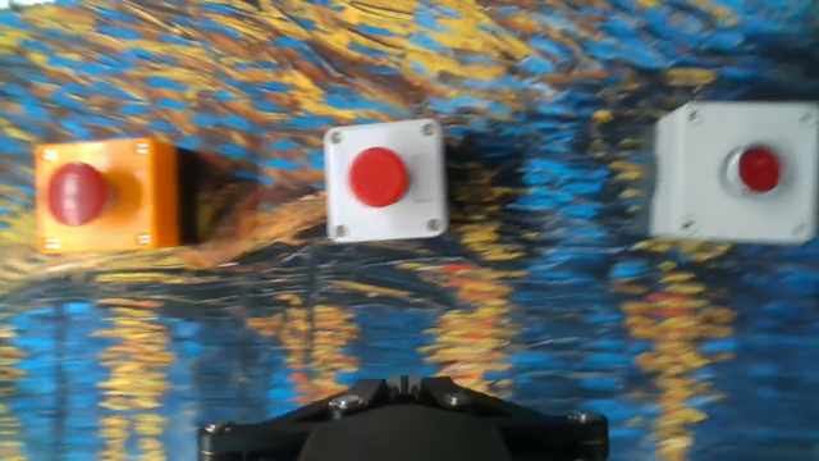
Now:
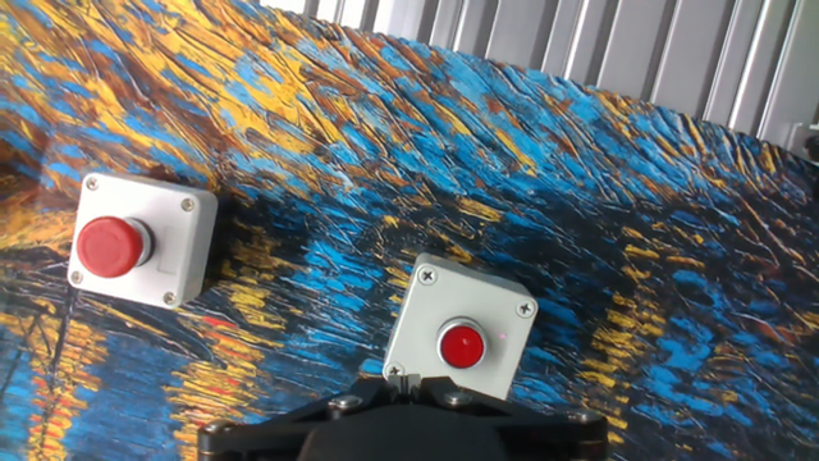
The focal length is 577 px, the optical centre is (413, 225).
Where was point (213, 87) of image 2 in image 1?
[398, 44]
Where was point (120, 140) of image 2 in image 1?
[325, 120]
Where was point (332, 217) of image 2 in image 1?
[541, 130]
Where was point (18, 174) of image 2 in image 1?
[239, 181]
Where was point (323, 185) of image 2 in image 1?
[524, 102]
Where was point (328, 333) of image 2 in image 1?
[569, 248]
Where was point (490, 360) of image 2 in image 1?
[785, 180]
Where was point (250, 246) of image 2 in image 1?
[469, 183]
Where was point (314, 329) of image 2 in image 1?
[553, 248]
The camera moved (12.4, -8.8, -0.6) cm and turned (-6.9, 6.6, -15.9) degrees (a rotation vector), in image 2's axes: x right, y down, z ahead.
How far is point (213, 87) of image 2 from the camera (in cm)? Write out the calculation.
Match in image 1: (398, 44)
Lens distortion: small
Without the rotation = (398, 44) rotated by (6.9, -6.6, 15.9) degrees = (393, -42)
Parallax in x = 393 - 213 = 180 px
Pixels from centre = 393 - 413 = -20 px
Depth = (focal length · move right - pixels from centre · move ahead) / parallax = (577 · 12.4 - (-20) · (-0.6)) / 180 = (7154.8 - 12) / 180 = 7142.8 / 180 = 39.7 cm
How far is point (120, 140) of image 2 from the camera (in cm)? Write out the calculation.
Match in image 1: (325, 120)
Lens distortion: small
Without the rotation = (325, 120) rotated by (6.9, -6.6, 15.9) degrees = (296, 13)
Parallax in x = 296 - 120 = 176 px
Pixels from centre = 296 - 413 = -117 px
Depth = (focal length · move right - pixels from centre · move ahead) / parallax = (577 · 12.4 - (-117) · (-0.6)) / 176 = (7154.8 - 70.2) / 176 = 7084.6 / 176 = 40.3 cm
